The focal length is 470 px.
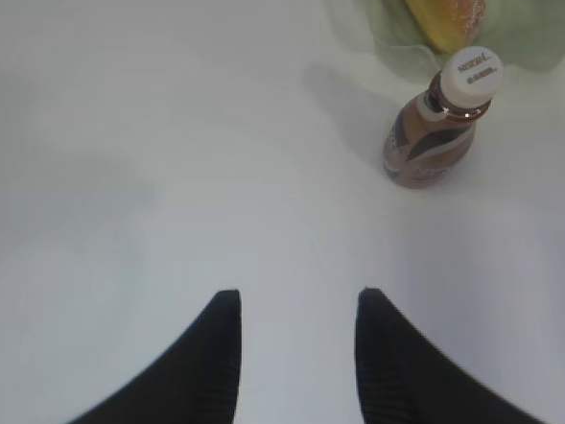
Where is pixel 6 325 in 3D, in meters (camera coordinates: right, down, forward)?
(-0.234, 0.096, 0.410)

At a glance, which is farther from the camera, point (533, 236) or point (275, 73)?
point (275, 73)

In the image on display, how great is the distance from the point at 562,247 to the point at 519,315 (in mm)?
70

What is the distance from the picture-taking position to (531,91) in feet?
1.42

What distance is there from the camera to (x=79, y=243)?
42.2 centimetres

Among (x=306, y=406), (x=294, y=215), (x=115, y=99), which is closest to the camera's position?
(x=306, y=406)

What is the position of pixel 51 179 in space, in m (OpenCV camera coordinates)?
(-0.210, -0.029, 0.435)

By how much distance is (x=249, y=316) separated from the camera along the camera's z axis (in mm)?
403

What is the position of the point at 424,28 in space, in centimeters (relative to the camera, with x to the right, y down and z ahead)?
(12.6, -16.3, 41.5)

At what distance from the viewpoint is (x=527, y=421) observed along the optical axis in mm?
67

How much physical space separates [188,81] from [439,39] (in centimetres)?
23.2

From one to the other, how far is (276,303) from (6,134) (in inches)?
11.68

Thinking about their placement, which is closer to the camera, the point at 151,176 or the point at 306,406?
the point at 306,406

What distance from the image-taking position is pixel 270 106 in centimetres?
44.1

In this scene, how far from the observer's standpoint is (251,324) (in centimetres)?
40.1

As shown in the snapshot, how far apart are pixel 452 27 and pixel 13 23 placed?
0.42m

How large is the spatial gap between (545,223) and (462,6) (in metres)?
0.20

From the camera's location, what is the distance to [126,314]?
408 mm

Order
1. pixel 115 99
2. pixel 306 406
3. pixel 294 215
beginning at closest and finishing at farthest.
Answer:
pixel 306 406 → pixel 294 215 → pixel 115 99

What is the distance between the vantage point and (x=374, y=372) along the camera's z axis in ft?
0.32

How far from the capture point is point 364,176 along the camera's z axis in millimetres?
423

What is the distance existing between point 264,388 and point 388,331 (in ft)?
1.05

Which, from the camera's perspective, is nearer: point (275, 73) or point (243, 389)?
point (243, 389)
